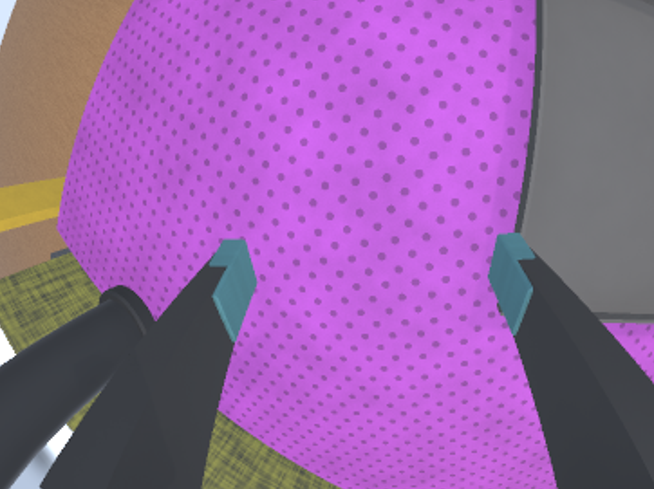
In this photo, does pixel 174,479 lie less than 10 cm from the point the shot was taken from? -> yes
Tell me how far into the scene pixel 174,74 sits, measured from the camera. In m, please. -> That's 0.229 m.
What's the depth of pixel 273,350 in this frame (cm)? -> Approximately 27.0 cm.
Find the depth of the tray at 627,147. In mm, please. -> Around 143 mm.
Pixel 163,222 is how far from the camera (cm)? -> 27.0 cm.
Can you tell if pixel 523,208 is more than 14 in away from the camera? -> no
